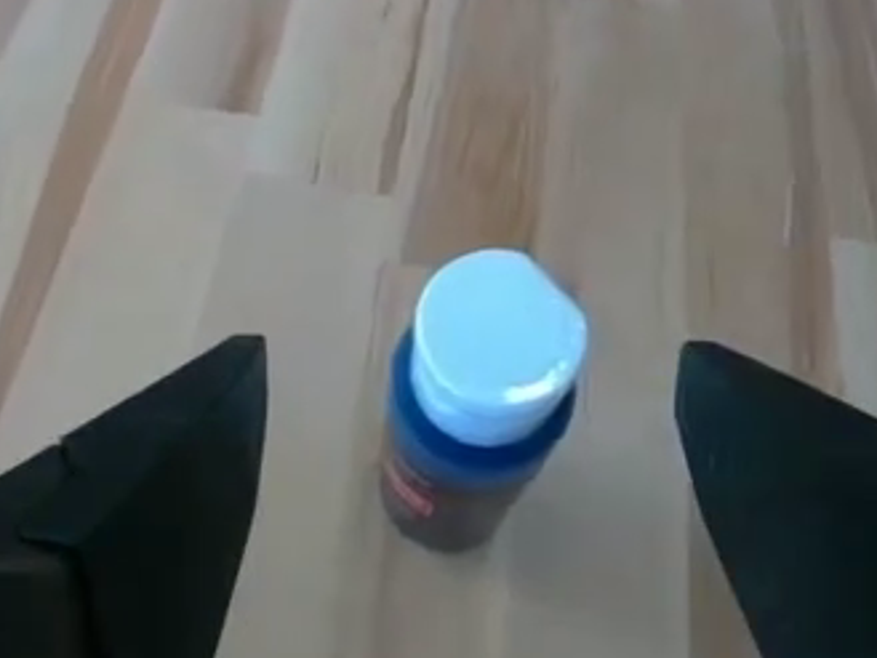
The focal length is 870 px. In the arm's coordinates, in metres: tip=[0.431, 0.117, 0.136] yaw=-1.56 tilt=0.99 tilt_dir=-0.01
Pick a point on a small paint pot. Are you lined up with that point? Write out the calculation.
Small paint pot: pixel (473, 427)
Spot straight below the gripper: (434, 618)
Gap right in the image ≈ 0.003 m
Gap up in the image ≈ 0.009 m
Image right, in the arm's axes = (cos(yaw), sin(yaw)) = (cos(-1.56), sin(-1.56)) = (0.011, -1.000)
Image up, in the arm's axes = (-sin(yaw), cos(yaw)) = (1.000, 0.011)
Move = gap right × image right + gap up × image up = 0.003 × (0.011, -1.000) + 0.009 × (1.000, 0.011) = (0.009, -0.003) m
New position = tip + move = (0.431, 0.117) + (0.009, -0.003) = (0.440, 0.114) m
Distance to move = √(0.009² + (-0.003)²) = 0.009 m
Lined up (within 0.02 m)? 0.009 < 0.02, so yes
